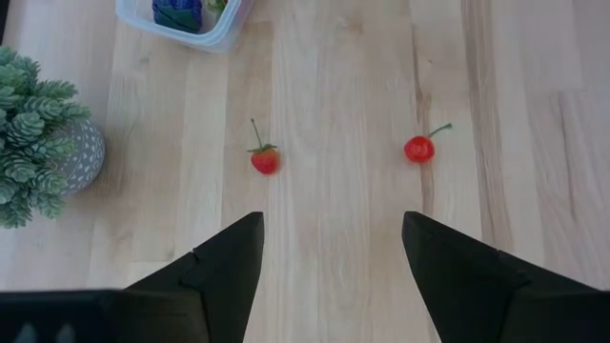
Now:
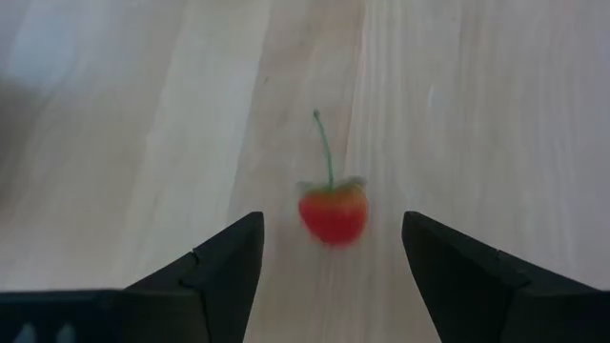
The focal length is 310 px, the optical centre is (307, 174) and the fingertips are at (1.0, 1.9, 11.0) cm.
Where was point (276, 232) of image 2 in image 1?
[243, 175]
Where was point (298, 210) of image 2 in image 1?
[249, 162]
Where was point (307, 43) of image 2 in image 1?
[247, 83]
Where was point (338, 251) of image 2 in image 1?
[270, 177]
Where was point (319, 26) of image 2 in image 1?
[252, 74]
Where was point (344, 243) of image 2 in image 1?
[271, 173]
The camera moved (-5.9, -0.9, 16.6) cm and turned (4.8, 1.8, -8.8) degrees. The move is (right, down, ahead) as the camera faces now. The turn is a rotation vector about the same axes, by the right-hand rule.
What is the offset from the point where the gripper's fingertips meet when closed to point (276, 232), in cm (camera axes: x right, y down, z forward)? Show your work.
Same point in image 1: (243, 175)
Lens distortion: small
Without the rotation = (243, 175) rotated by (-4.8, -1.8, 8.8) degrees = (231, 190)
Disparity in x = 231 - 276 = -45 px
Pixels from centre = 231 - 307 = -76 px
Depth = (focal length · move right - pixels from centre · move ahead) / disparity = (310 · (-5.9) - (-76) · 16.6) / (-45) = (-1829 - (-1261.6)) / (-45) = -567.4 / (-45) = 12.6 cm
Right of the camera = (x - centre x) · depth / focal length = (276 - 307) · 12.6 / 310 = -1.3 cm
Down from the camera = (y - centre y) · depth / focal length = (232 - 174) · 12.6 / 310 = 2.4 cm
Offset = (right, down, depth) - fingertips = (-1.3, 2.4, 12.6) - (1.0, 1.9, 11.0) = (-2.3, 0.5, 1.6) cm
Would the fingertips close on that exact spot? maybe
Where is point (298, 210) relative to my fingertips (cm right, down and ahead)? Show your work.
Same point in image 1: (249, 162)
Lens distortion: small
Without the rotation = (249, 162) rotated by (-4.8, -1.8, 8.8) degrees = (239, 178)
Disparity in x = 239 - 298 = -59 px
Pixels from centre = 239 - 307 = -68 px
Depth = (focal length · move right - pixels from centre · move ahead) / disparity = (310 · (-5.9) - (-68) · 16.6) / (-59) = (-1829 - (-1128.8)) / (-59) = -700.2 / (-59) = 11.9 cm
Right of the camera = (x - centre x) · depth / focal length = (298 - 307) · 11.9 / 310 = -0.3 cm
Down from the camera = (y - centre y) · depth / focal length = (210 - 174) · 11.9 / 310 = 1.4 cm
Offset = (right, down, depth) - fingertips = (-0.3, 1.4, 11.9) - (1.0, 1.9, 11.0) = (-1.3, -0.5, 0.9) cm
Would the fingertips close on that exact spot? maybe
